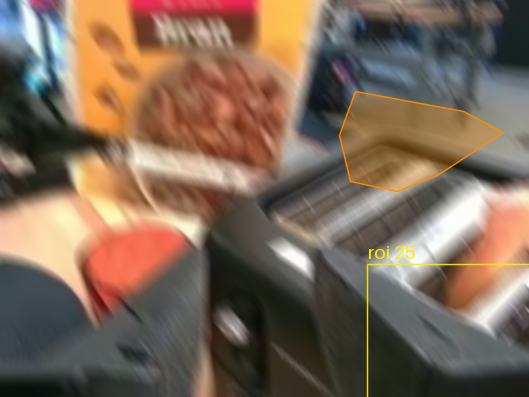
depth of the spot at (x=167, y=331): 66 millimetres
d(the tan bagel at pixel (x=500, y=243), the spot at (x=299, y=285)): 113 millimetres
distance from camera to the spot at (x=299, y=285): 253 millimetres
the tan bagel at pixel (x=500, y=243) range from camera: 267 millimetres
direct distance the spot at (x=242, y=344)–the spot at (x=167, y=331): 248 millimetres
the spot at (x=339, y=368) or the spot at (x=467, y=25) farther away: the spot at (x=467, y=25)
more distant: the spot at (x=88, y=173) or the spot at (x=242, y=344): the spot at (x=88, y=173)
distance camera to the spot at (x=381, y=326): 71 millimetres
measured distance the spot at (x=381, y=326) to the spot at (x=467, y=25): 3960 millimetres
